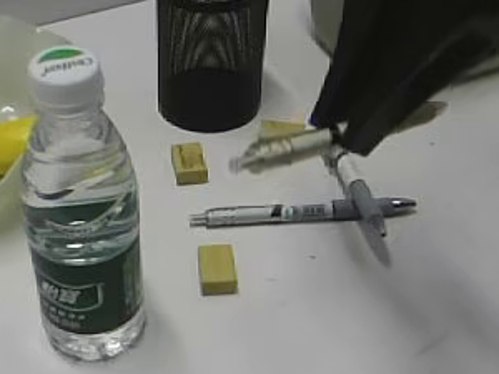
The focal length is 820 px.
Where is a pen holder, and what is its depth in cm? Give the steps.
Position in the image: (213, 35)
Edges: (157, 40), (265, 40)
Apparent size = 265 - 157 = 108 px
Real size ≈ 7.4 cm
Distance from the camera = focal length * real size / apparent size = 820 * 7.4 / 108 = 56.2 cm
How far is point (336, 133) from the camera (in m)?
0.361
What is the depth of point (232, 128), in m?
0.601
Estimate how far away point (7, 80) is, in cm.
62.2
